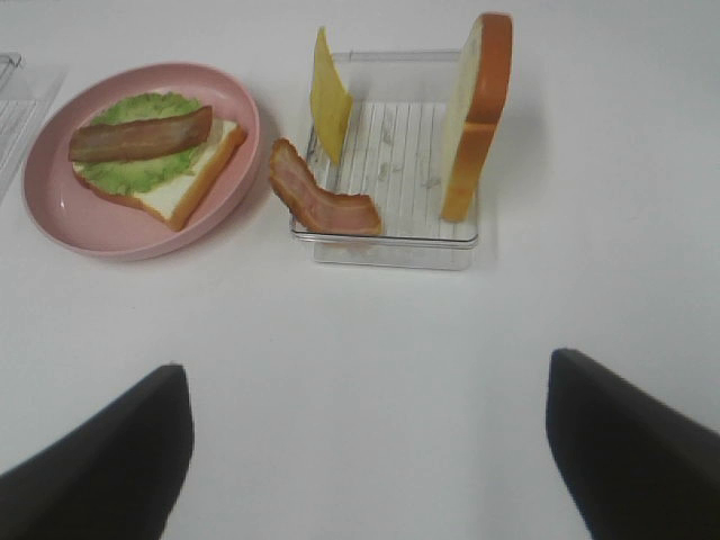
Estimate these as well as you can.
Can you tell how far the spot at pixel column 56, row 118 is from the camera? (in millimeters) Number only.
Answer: 506
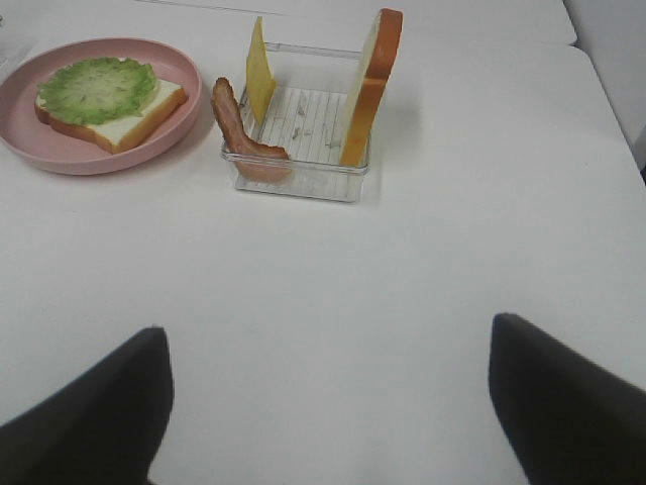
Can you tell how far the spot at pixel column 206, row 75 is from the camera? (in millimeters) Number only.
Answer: 597
